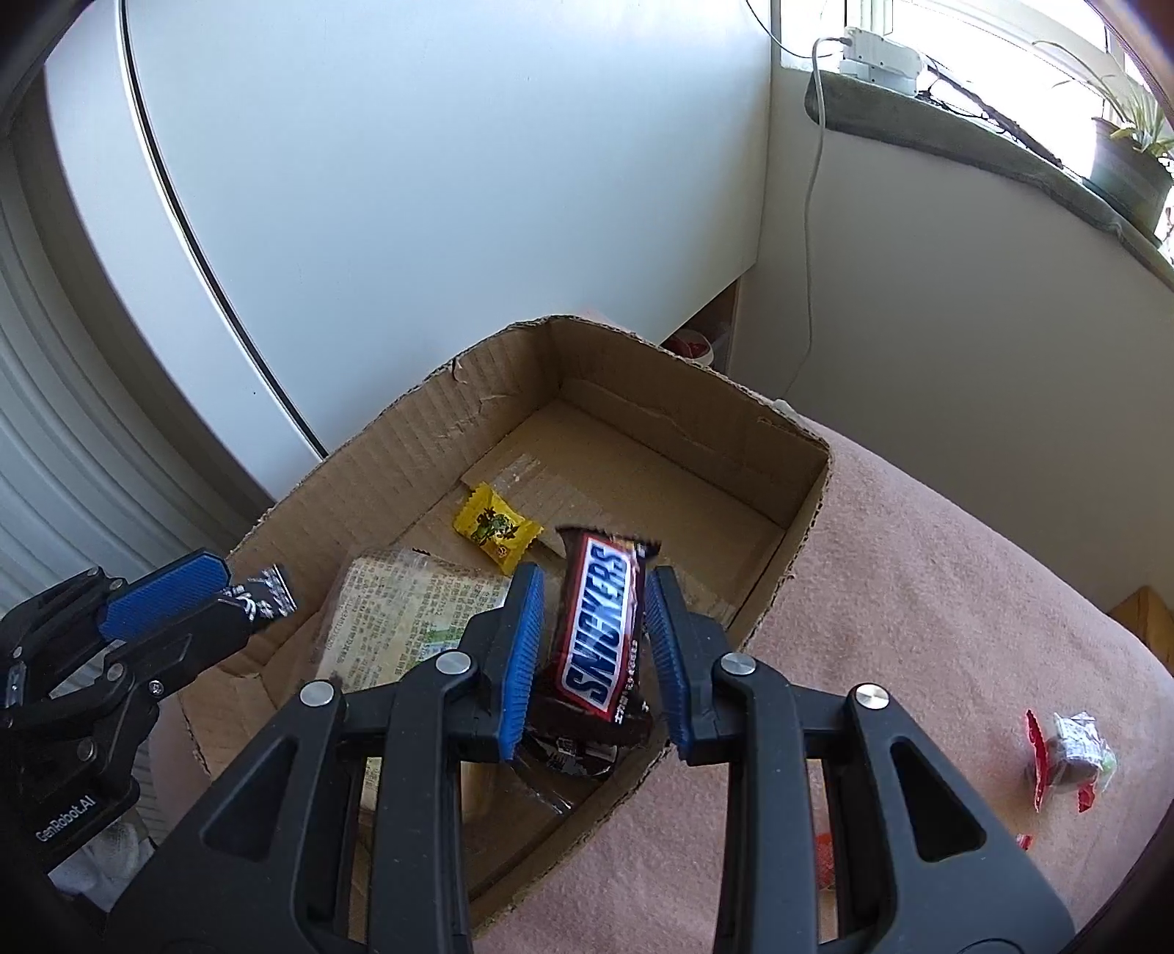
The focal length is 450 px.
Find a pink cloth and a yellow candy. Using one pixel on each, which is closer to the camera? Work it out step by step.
Pink cloth: at (953, 601), depth ≈ 16.5 cm
Yellow candy: at (497, 525), depth ≈ 20.5 cm
Compare the depths: 16.5 < 20.5
Closer to the camera: pink cloth
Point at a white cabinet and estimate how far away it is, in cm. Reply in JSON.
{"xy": [441, 221], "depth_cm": 22.3}
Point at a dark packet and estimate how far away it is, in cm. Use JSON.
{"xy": [573, 756], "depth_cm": 14.0}
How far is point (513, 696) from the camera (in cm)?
7.4
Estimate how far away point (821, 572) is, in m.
0.188
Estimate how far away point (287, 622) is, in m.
0.178
